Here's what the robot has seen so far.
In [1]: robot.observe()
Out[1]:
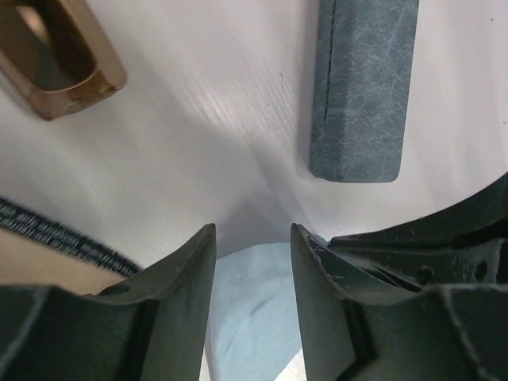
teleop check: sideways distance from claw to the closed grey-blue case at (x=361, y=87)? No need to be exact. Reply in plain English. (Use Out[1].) Roughly 7 cm to the right for the closed grey-blue case at (x=361, y=87).
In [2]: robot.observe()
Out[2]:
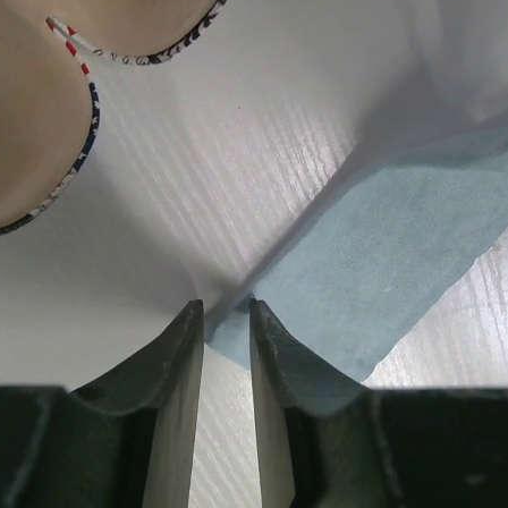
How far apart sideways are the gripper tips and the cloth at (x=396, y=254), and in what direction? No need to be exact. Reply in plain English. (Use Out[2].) About 6 cm to the right, I think.
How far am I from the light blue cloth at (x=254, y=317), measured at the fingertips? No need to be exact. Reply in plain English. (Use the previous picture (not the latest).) 11 cm.
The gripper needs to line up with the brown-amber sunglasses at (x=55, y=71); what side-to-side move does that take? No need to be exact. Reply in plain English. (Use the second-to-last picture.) Best guess: 9 cm to the left.
